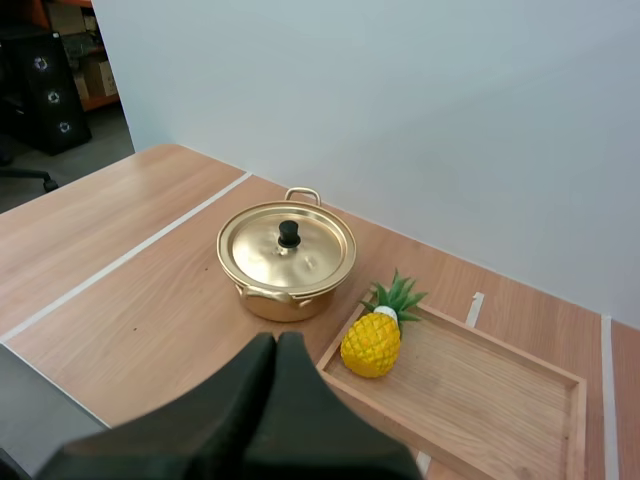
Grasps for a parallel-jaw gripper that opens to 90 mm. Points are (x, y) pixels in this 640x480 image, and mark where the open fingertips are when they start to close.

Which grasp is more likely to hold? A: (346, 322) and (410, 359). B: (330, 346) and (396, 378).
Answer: A

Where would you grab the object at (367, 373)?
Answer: [[353, 309], [416, 334]]

